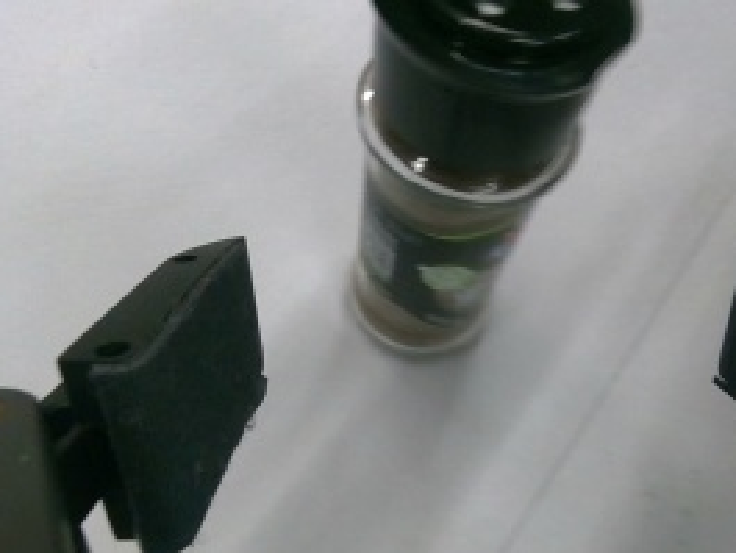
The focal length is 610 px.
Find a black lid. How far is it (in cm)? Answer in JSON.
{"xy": [487, 62], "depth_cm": 8.3}
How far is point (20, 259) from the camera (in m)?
0.164
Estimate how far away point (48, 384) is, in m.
0.152
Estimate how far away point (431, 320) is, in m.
0.152
